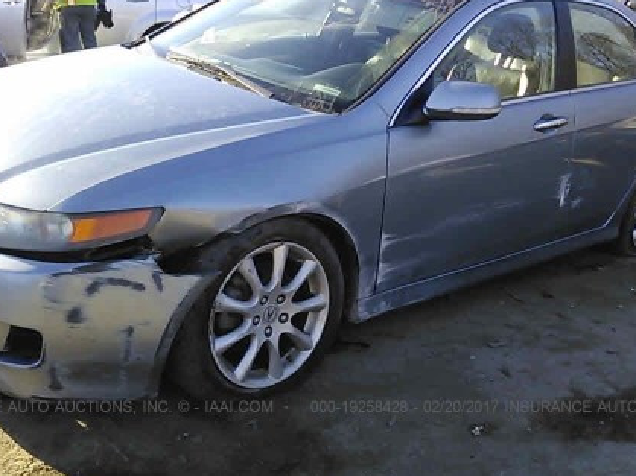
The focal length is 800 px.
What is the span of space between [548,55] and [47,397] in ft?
9.37

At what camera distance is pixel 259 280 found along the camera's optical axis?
2936 mm

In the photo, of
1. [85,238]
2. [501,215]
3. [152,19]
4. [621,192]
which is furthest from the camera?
[152,19]

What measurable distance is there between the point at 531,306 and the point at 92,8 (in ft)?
18.3

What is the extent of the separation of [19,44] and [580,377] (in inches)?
275

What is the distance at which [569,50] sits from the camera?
161 inches

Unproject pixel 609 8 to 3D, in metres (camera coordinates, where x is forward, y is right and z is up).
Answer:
(4.51, 1.64, 1.29)

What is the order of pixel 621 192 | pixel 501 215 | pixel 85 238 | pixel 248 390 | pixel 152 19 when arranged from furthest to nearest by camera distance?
pixel 152 19
pixel 621 192
pixel 501 215
pixel 248 390
pixel 85 238

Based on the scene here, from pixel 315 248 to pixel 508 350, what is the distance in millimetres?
1236

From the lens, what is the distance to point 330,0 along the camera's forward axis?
12.9 ft

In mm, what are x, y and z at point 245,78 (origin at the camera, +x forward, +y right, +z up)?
(3474, -317, 699)

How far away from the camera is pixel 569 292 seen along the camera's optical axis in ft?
14.7

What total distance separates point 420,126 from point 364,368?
1057 millimetres

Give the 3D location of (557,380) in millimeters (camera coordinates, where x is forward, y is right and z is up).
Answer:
(3517, 1045, -624)

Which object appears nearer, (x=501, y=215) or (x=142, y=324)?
(x=142, y=324)

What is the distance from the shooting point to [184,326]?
9.01 ft

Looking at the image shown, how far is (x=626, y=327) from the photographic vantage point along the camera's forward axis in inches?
162

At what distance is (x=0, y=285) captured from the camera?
2.45 m

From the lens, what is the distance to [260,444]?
9.37 ft

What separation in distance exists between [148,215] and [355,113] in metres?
1.01

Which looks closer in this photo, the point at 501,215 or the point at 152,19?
the point at 501,215

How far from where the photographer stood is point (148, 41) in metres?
4.18

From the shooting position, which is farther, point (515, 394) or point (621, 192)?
point (621, 192)
